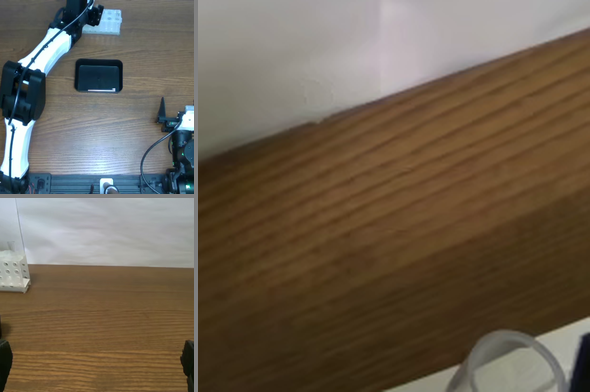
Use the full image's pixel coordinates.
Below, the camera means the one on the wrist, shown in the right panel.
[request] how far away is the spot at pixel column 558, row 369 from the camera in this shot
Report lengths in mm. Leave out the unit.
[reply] 139
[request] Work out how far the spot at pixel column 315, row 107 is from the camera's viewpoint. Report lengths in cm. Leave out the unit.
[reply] 27.8
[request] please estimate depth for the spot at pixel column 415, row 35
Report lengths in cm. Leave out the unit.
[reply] 26.5
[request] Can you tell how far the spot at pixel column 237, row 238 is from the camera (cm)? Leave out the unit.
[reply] 25.6
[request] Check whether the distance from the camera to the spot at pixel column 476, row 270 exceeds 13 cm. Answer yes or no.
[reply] yes
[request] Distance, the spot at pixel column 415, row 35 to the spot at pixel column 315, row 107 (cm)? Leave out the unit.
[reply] 5.6
